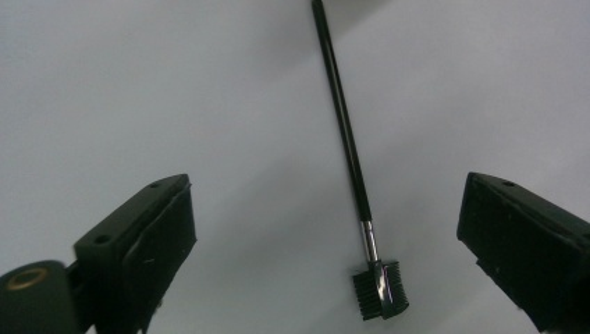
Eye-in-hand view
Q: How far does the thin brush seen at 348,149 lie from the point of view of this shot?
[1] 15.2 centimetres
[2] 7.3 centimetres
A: 1
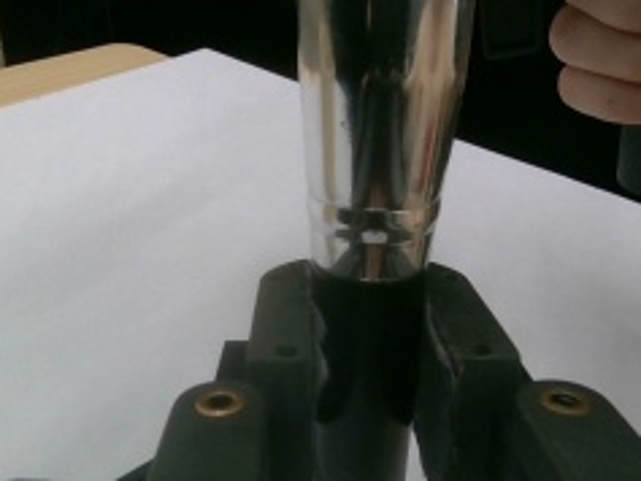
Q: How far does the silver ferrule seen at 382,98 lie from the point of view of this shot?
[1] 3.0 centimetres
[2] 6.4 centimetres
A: 2
